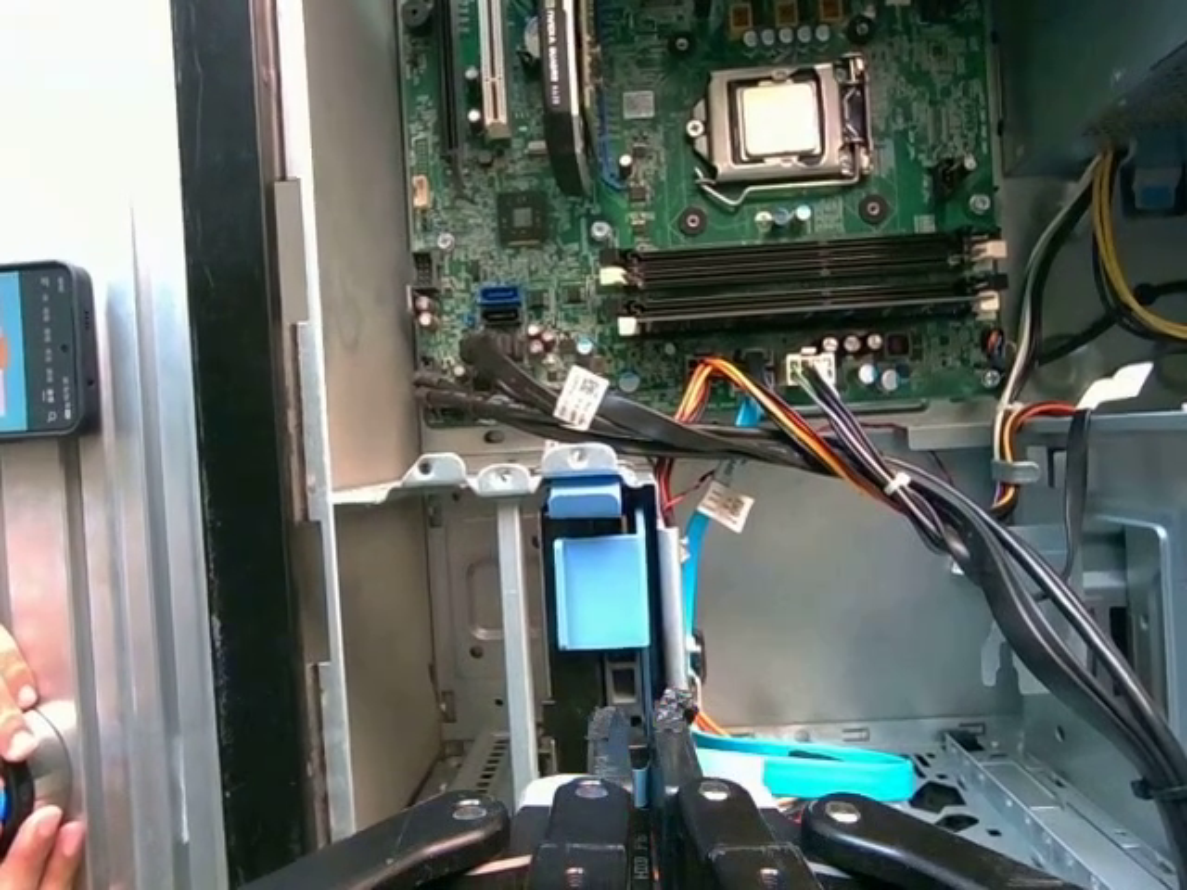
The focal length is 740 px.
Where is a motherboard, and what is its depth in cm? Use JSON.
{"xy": [657, 184], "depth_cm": 30.8}
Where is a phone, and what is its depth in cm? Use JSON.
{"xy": [47, 301], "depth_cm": 32.6}
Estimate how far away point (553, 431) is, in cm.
25.1
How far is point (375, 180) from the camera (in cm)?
28.1
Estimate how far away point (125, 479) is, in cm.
33.9
